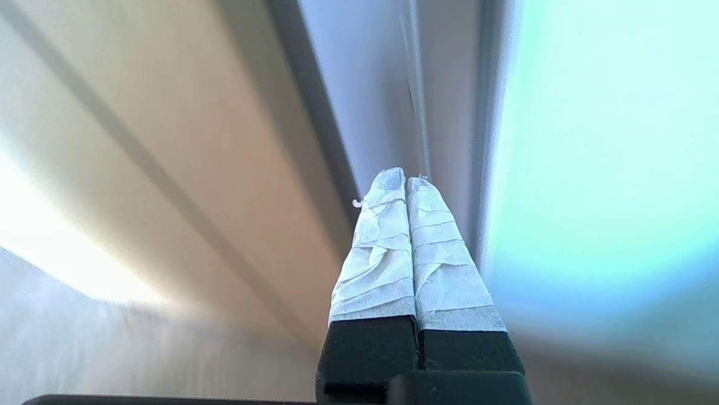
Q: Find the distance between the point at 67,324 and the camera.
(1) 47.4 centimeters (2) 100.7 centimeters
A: (2)
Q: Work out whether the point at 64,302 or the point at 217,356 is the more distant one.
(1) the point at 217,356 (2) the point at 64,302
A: (2)
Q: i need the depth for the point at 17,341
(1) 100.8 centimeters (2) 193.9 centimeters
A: (1)
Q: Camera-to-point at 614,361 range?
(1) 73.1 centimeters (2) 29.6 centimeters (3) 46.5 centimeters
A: (1)
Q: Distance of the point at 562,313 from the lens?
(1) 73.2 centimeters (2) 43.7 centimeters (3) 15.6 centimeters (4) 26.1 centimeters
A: (1)
